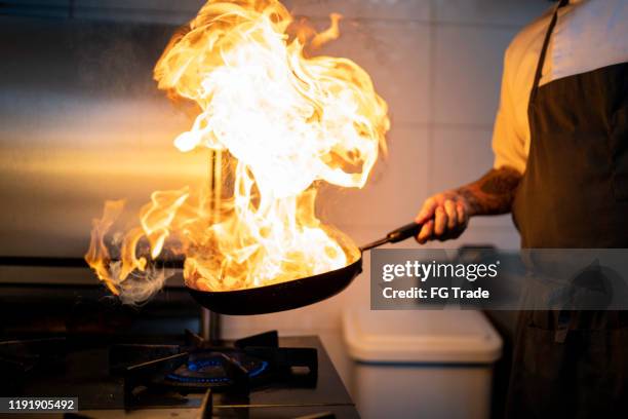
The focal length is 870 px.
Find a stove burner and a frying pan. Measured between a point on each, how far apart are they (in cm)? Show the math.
Stove burner: pixel (212, 366), depth ≈ 156.0 cm
Frying pan: pixel (295, 287), depth ≈ 146.0 cm
Difference across the image ≈ 21.2 cm
Depth difference = 156.0 - 146.0 = 10.0 cm
Distance = √(difference across the image² + depth difference²) = √(21.2² + 10.0²) = 23.4 cm
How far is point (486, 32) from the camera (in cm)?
203.8
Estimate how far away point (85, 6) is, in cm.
193.5
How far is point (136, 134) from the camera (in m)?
1.871
